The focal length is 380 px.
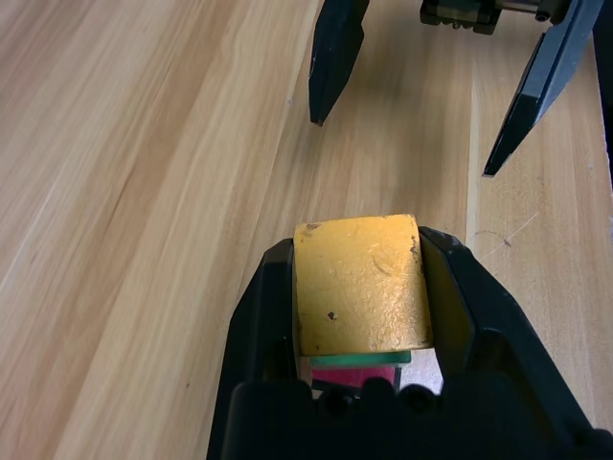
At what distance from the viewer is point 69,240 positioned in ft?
0.89

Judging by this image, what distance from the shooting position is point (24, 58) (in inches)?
13.36

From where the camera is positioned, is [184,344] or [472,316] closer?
[472,316]

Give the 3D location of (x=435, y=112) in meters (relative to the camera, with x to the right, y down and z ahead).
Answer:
(0.097, -0.090, 0.284)

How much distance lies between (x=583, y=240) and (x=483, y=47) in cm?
17.0

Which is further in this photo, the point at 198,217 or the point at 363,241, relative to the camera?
the point at 198,217

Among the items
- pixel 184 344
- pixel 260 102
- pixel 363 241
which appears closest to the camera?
pixel 363 241

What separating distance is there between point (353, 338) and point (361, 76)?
0.25m

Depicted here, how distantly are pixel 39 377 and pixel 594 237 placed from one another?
365 millimetres

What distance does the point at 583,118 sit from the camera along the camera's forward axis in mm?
271

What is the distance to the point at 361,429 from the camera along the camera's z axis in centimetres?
5.7

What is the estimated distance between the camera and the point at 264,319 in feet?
0.29

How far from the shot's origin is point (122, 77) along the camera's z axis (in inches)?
12.72

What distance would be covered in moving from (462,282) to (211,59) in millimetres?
305

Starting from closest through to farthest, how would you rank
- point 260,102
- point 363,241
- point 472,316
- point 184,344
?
point 472,316
point 363,241
point 184,344
point 260,102

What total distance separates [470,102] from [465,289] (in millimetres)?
241

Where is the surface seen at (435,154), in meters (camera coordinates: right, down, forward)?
(0.093, -0.056, 0.271)

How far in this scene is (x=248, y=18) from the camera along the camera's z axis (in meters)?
0.34

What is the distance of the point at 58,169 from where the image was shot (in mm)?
293

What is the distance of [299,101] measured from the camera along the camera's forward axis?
30.0cm

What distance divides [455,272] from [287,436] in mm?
60

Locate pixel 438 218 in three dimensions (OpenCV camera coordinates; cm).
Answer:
(8.9, -0.9, 25.4)
